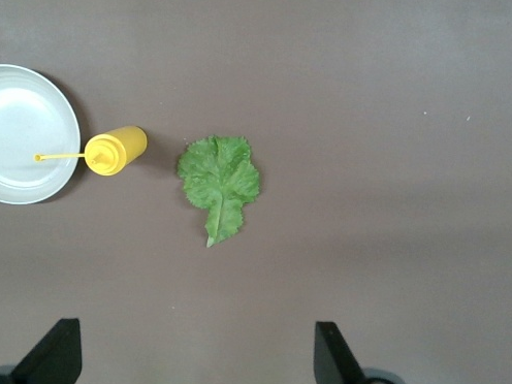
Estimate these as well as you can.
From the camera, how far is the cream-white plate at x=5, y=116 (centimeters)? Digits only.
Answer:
57.5
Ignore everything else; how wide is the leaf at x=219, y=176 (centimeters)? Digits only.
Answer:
11.0
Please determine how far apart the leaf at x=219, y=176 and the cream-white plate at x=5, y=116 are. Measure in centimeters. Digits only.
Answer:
32.2
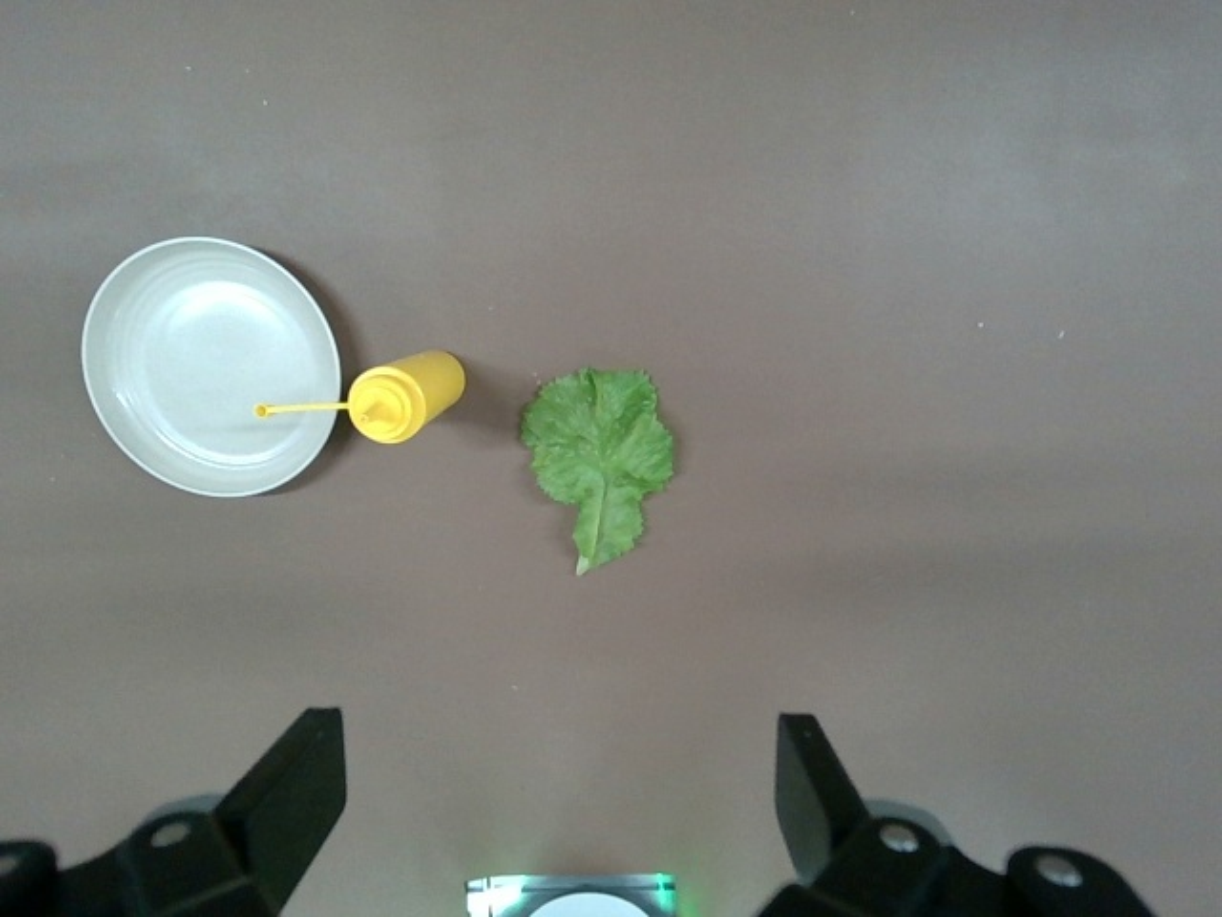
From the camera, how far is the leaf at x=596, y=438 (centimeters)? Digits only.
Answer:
58.1
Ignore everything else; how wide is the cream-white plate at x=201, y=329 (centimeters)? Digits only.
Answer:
19.3
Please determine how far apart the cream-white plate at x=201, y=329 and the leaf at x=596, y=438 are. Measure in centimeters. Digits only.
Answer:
32.0
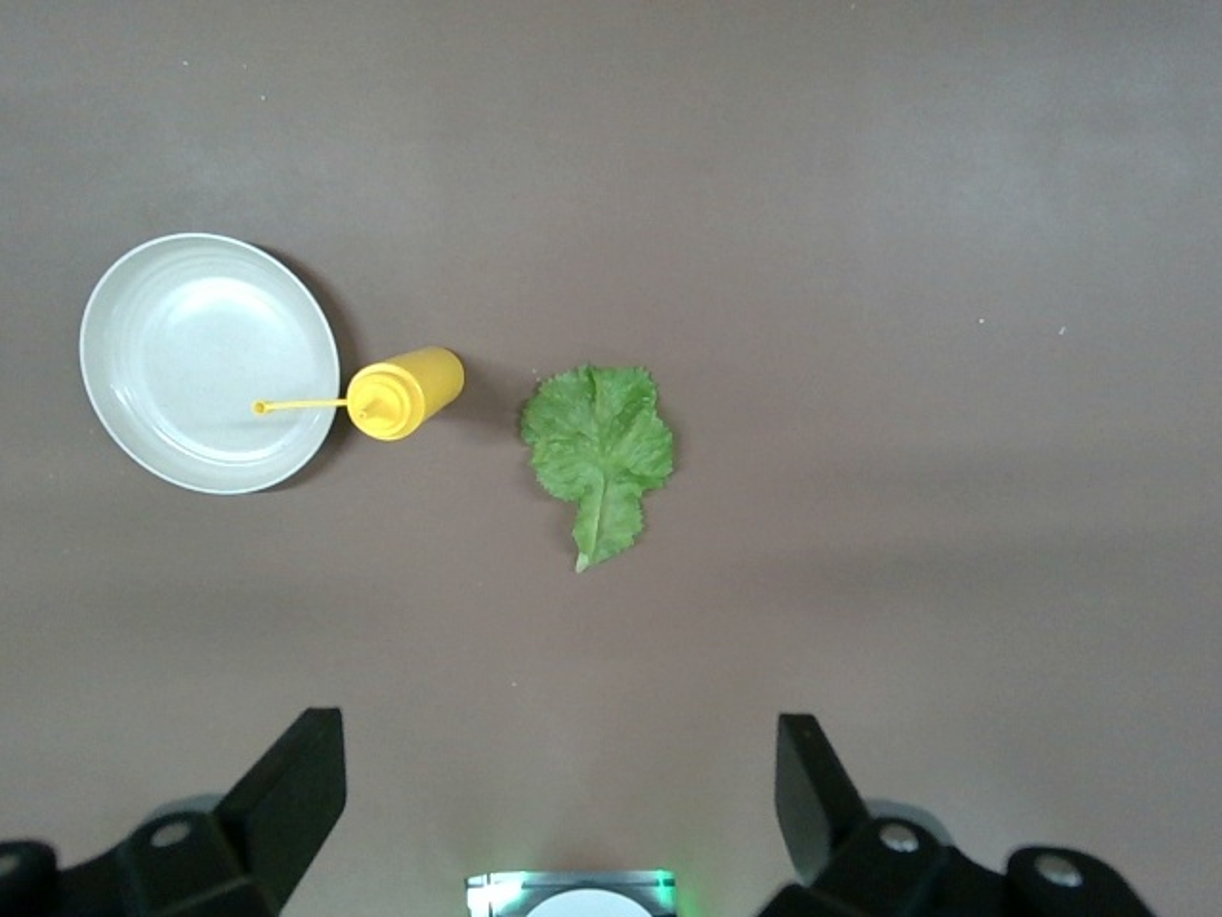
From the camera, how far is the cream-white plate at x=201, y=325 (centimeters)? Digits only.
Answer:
57.1
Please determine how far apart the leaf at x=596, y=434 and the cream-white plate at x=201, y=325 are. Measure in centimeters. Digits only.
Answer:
31.9
